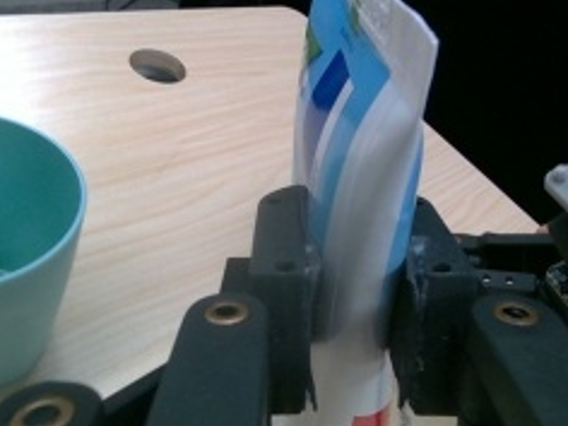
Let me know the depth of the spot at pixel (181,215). about 35.3 centimeters
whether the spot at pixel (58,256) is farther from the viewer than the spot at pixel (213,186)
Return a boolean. false
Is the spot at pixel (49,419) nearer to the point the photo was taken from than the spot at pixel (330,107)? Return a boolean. true
